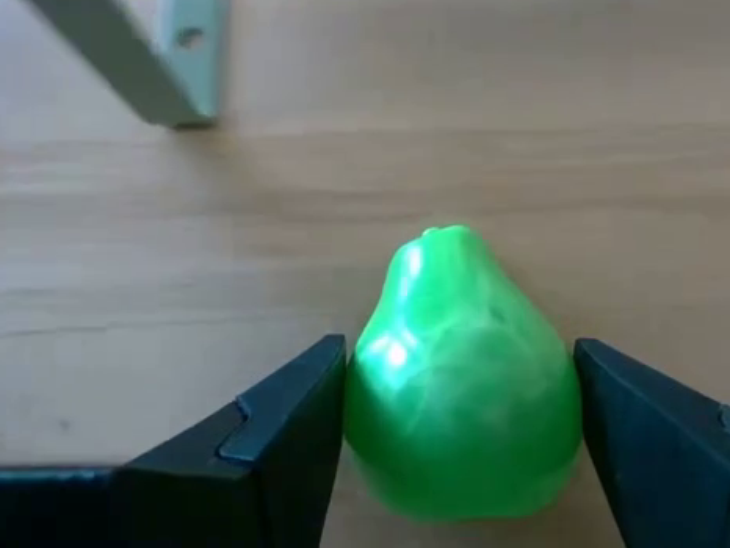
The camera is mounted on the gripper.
A gripper closing on the green toy pear at <461, 390> needs an opening of about 1.7 inches.
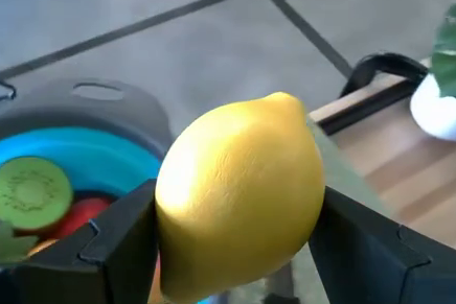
A gripper closing on the lemon at <241, 186> needs an opening of about 1.7 inches.
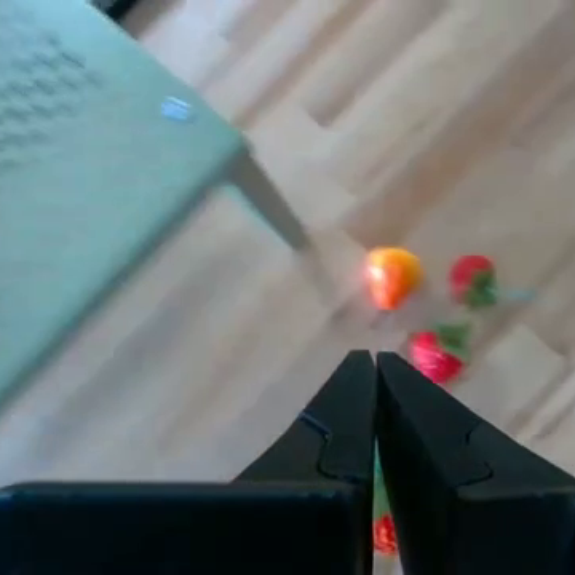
A gripper closing on the strawberry at <471, 273> needs an opening of about 1.0 inches.
